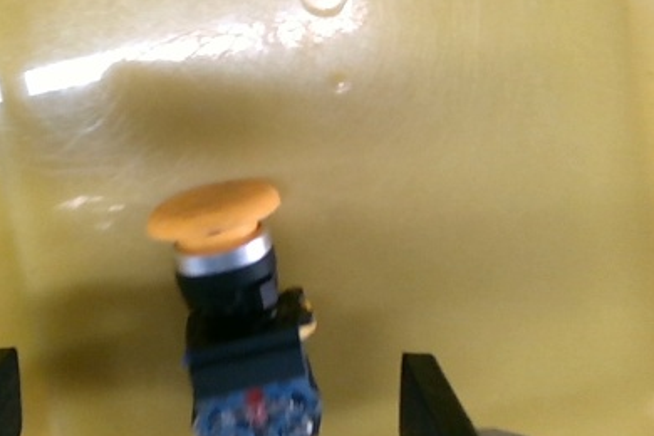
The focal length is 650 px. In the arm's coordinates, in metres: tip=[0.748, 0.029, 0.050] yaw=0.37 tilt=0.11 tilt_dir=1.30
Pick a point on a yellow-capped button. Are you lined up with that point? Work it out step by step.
Yellow-capped button: pixel (212, 218)
Where the gripper would land: (216, 345)
Offset right in the image ≈ -0.001 m
Offset up in the image ≈ 0.035 m
Image right, in the arm's axes = (cos(yaw), sin(yaw)) = (cos(0.37), sin(0.37)) = (0.932, 0.362)
Image up, in the arm's axes = (-sin(yaw), cos(yaw)) = (-0.362, 0.932)
Move = offset right × image right + offset up × image up = -0.001 × (0.932, 0.362) + 0.035 × (-0.362, 0.932) = (-0.014, 0.032) m
New position = tip + move = (0.748, 0.029) + (-0.014, 0.032) = (0.734, 0.061) m
Length of the move = √((-0.014)² + 0.032²) = 0.035 m
Lined up (within 0.02 m)? 0.035 ≥ 0.02, so no
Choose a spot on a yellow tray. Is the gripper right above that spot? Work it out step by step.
Yellow tray: pixel (513, 113)
Where the gripper would land: (216, 345)
Offset right in the image ≈ 0.097 m
Offset up in the image ≈ 0.063 m
Image right, in the arm's axes = (cos(yaw), sin(yaw)) = (cos(0.37), sin(0.37)) = (0.932, 0.362)
Image up, in the arm's axes = (-sin(yaw), cos(yaw)) = (-0.362, 0.932)
Move = offset right × image right + offset up × image up = 0.097 × (0.932, 0.362) + 0.063 × (-0.362, 0.932) = (0.068, 0.094) m
New position = tip + move = (0.748, 0.029) + (0.068, 0.094) = (0.816, 0.123) m
Length of the move = √(0.068² + 0.094²) = 0.116 m
Lined up (within 0.02 m)? 0.116 ≥ 0.02, so no
